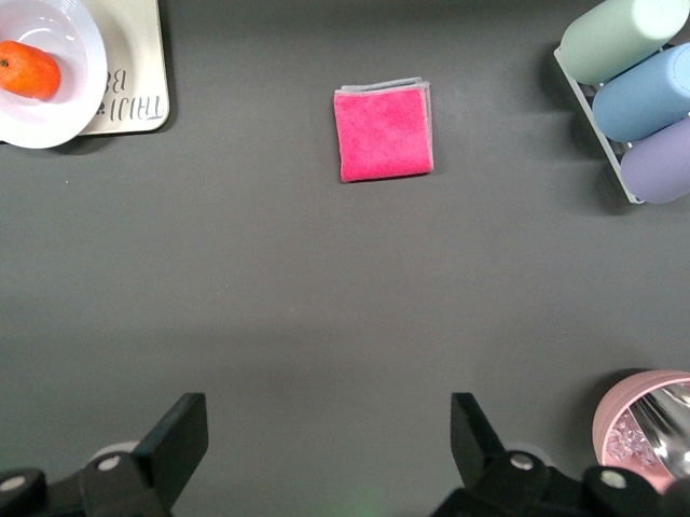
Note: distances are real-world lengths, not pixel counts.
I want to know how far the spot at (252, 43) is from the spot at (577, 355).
24.2in
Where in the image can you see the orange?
(28, 68)
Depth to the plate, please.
23.3in
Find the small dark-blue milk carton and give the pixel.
no small dark-blue milk carton in view
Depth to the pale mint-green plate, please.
can't see any pale mint-green plate
